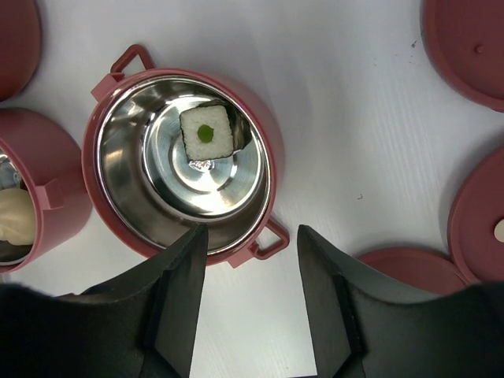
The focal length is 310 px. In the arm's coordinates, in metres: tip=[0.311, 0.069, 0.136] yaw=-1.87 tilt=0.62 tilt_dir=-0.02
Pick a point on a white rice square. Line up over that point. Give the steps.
White rice square: pixel (213, 116)
Where the gripper would land: (270, 196)
Gap right in the picture ≈ -0.050 m
Gap up in the picture ≈ 0.053 m
Picture right, in the arm's axes = (cos(yaw), sin(yaw)) = (cos(-1.87), sin(-1.87)) = (-0.295, -0.956)
Picture up, in the arm's axes = (-sin(yaw), cos(yaw)) = (0.956, -0.295)
Move = gap right · picture right + gap up · picture up = -0.050 · (-0.295, -0.956) + 0.053 · (0.956, -0.295) = (0.065, 0.032) m
New position = tip + move = (0.311, 0.069) + (0.065, 0.032) = (0.376, 0.101) m
Distance to move = √(0.065² + 0.032²) = 0.072 m
Lined up before the move (within 0.02 m)? 0.072 ≥ 0.02, so no
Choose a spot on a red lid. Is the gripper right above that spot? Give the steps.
Red lid: pixel (462, 29)
Where the gripper would land: (270, 196)
Gap right in the picture ≈ 0.124 m
Gap up in the picture ≈ 0.109 m
Picture right, in the arm's axes = (cos(yaw), sin(yaw)) = (cos(-1.87), sin(-1.87)) = (-0.295, -0.956)
Picture up, in the arm's axes = (-sin(yaw), cos(yaw)) = (0.956, -0.295)
Move = gap right · picture right + gap up · picture up = 0.124 · (-0.295, -0.956) + 0.109 · (0.956, -0.295) = (0.068, -0.151) m
New position = tip + move = (0.311, 0.069) + (0.068, -0.151) = (0.379, -0.082) m
Distance to move = √(0.068² + (-0.151)²) = 0.166 m
Lined up (within 0.02 m)? 0.166 ≥ 0.02, so no
